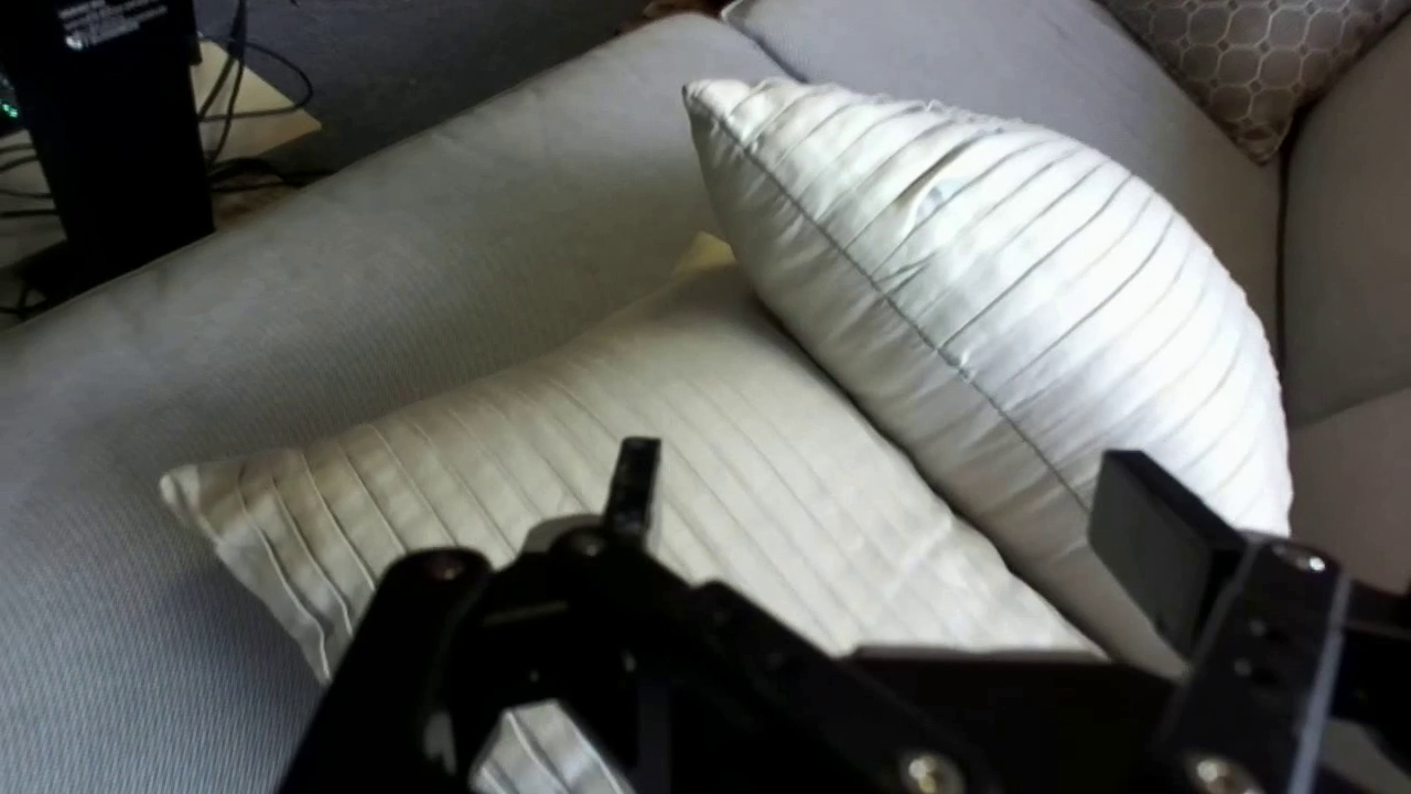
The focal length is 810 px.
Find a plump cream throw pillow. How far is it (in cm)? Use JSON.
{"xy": [993, 309], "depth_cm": 28.9}
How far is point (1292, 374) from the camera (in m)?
0.738
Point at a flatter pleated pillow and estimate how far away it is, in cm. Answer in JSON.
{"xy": [749, 474], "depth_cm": 27.8}
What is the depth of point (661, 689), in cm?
9.5
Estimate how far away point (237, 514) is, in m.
0.263
